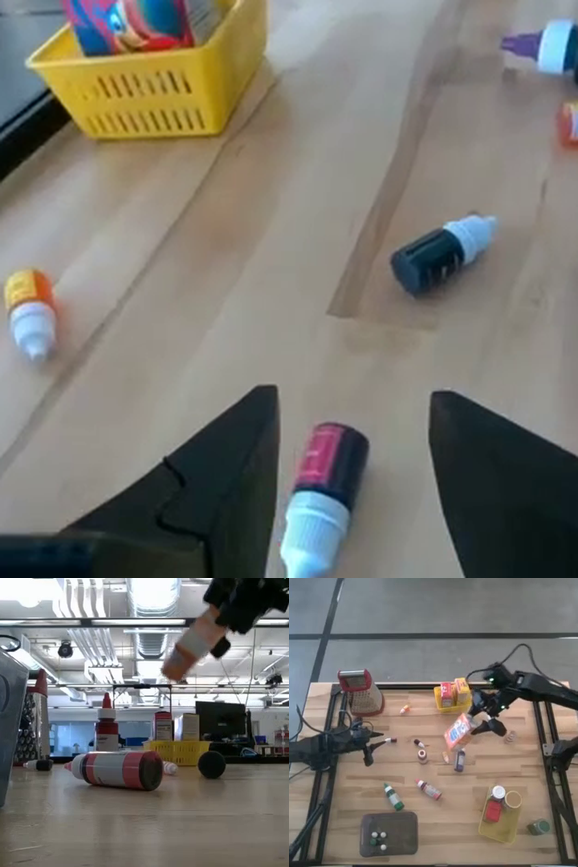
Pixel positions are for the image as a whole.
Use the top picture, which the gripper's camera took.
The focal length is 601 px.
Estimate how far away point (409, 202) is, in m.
0.26
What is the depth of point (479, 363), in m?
0.20
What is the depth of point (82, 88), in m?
0.35
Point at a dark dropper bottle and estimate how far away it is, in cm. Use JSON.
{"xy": [442, 258], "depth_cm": 22.6}
